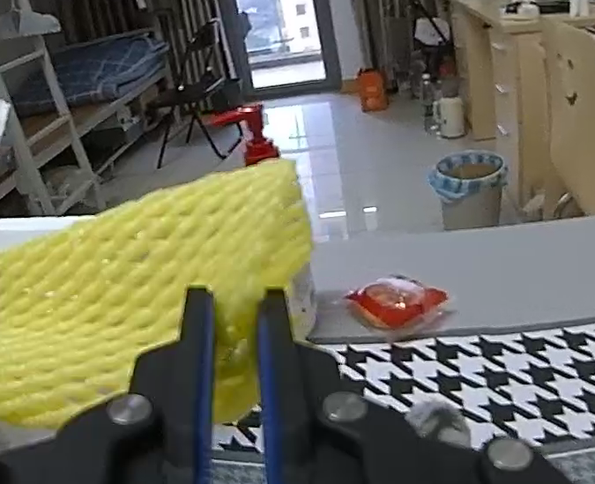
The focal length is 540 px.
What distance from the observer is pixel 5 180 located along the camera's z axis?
1873 millimetres

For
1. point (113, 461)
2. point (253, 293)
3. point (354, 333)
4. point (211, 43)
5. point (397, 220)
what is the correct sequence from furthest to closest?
point (211, 43) → point (397, 220) → point (354, 333) → point (253, 293) → point (113, 461)

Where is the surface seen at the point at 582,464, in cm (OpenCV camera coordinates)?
(18.2, 14.5, 28.9)

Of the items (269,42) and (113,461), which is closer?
(113,461)

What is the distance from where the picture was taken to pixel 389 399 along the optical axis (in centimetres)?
37.7

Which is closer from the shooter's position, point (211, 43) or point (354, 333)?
point (354, 333)

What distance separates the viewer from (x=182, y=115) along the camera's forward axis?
3.580m

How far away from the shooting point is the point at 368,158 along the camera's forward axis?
2.705 m

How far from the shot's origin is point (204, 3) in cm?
354.3

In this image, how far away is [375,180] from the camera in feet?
8.067

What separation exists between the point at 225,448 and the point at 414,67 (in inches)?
127.07

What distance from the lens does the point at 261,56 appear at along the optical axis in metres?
3.927

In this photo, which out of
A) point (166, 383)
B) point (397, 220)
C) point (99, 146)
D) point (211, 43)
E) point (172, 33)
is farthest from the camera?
point (172, 33)

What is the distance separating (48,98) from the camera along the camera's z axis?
2890 millimetres

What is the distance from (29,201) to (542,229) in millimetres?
2073

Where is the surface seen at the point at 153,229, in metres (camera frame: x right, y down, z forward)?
(-0.038, -0.003, 0.142)

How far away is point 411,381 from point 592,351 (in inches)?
5.74

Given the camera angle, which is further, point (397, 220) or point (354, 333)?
point (397, 220)

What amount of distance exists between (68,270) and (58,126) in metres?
2.123

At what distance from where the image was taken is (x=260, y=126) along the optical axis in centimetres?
38.0

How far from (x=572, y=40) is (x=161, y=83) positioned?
10.496ft

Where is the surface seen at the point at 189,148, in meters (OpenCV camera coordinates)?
(-0.657, -0.569, 3.236)

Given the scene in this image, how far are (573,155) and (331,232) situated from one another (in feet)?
3.671
